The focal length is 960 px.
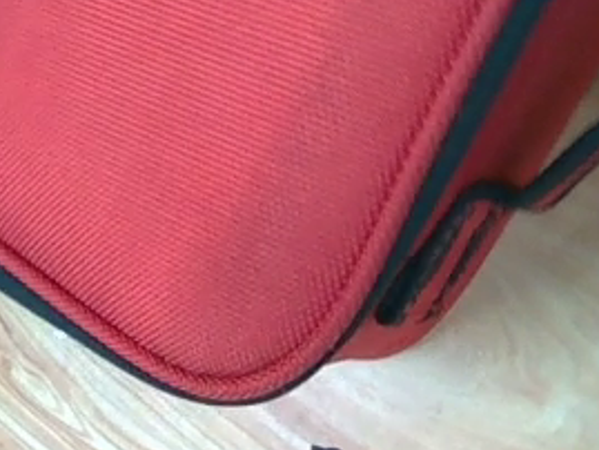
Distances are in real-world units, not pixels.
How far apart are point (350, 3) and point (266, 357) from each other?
0.234 ft

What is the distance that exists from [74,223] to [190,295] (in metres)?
0.036

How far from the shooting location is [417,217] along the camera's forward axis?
0.191 meters

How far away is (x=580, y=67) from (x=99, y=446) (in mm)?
209

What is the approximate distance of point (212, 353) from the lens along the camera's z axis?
20.3cm

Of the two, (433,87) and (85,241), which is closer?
(433,87)

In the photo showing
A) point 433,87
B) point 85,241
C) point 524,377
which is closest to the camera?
point 433,87

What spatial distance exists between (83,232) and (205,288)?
0.119 ft

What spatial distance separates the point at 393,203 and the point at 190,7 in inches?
2.36

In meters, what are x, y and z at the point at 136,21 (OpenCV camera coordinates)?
(-0.035, -0.043, 0.209)

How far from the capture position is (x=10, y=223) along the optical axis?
231 mm

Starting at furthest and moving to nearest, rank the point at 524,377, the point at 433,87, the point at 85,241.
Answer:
1. the point at 524,377
2. the point at 85,241
3. the point at 433,87

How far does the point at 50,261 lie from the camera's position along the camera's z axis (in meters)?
0.225

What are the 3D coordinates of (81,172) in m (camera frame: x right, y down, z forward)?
(-0.050, -0.012, 0.218)

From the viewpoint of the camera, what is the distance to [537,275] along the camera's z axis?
276 mm

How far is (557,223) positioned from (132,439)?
160 mm

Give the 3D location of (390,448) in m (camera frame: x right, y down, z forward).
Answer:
(0.027, 0.068, 0.291)

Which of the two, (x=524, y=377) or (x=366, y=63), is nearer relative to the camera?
(x=366, y=63)

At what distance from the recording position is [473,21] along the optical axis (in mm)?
181

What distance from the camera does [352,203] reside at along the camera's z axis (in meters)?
0.189

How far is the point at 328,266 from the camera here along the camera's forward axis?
19.1cm

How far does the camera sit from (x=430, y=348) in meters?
0.287

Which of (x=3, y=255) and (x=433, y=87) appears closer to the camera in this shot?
(x=433, y=87)
